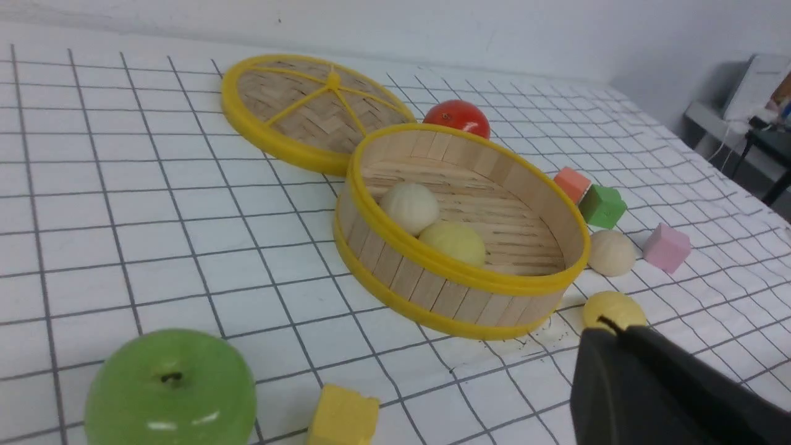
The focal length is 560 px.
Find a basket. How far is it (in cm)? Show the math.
Pixel: (490, 301)
Edge pixels: (346, 178), (566, 288)
Span in pixels = sqrt((566 - 346)^2 + (288 - 178)^2) = 246 px
Physical span: about 18.9 cm
Distance from the camera = focal length * physical span / span in pixels = 560 * 18.9 / 246 = 43.0 cm
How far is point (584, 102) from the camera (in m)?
0.918
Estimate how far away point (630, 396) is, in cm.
9.1
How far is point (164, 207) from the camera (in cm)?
43.0
